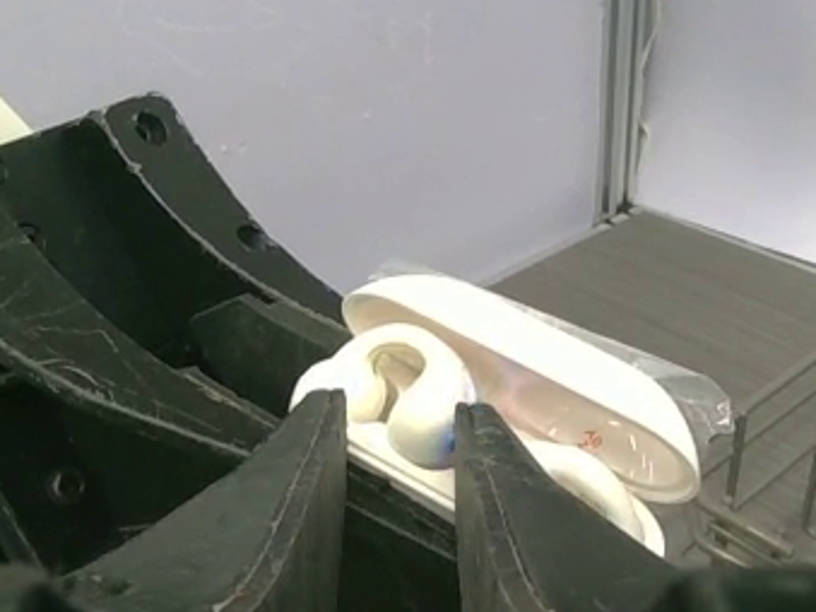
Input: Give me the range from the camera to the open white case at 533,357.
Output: 15.1 centimeters
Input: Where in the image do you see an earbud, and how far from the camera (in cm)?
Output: 403,398, 15.2 centimeters
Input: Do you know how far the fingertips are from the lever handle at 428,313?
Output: Not found
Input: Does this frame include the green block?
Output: No
